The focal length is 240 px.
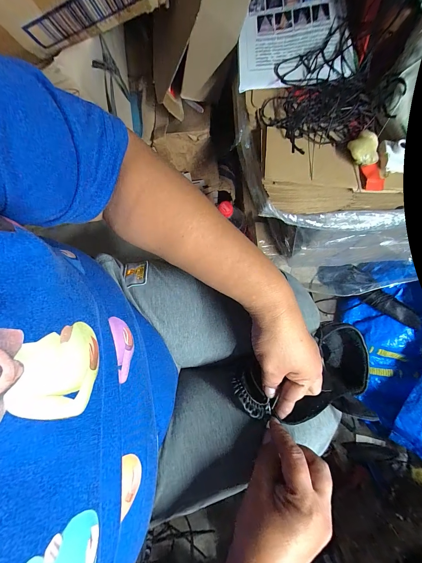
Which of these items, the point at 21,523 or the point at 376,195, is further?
the point at 376,195

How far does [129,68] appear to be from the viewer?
1.479 feet

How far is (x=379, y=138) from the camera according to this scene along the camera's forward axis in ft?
1.079

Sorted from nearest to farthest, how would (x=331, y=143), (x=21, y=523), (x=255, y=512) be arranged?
(x=21, y=523) < (x=255, y=512) < (x=331, y=143)

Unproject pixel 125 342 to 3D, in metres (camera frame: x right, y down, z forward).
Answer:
(-0.073, 0.052, 0.208)

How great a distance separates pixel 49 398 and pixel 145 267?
0.220 meters

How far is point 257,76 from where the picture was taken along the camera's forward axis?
347mm

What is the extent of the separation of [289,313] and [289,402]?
0.345 ft

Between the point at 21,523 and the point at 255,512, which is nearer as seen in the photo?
the point at 21,523

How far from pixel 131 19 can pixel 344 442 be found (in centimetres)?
98.2

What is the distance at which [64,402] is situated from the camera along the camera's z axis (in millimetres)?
130

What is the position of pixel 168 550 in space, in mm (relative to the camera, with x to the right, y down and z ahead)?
(-106, 677, 613)

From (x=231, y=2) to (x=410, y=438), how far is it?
844 mm

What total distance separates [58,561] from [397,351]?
0.753m

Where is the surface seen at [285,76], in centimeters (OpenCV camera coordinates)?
(10.5, -28.7, 34.0)

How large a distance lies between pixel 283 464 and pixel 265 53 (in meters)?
0.514

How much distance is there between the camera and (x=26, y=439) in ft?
0.379

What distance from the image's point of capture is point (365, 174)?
32.6cm

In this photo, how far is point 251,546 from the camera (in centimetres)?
19.8

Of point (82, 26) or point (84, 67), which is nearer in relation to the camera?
point (82, 26)

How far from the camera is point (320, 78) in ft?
1.070

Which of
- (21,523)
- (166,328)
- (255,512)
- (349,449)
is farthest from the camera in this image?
(349,449)

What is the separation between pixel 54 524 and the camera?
0.114 m
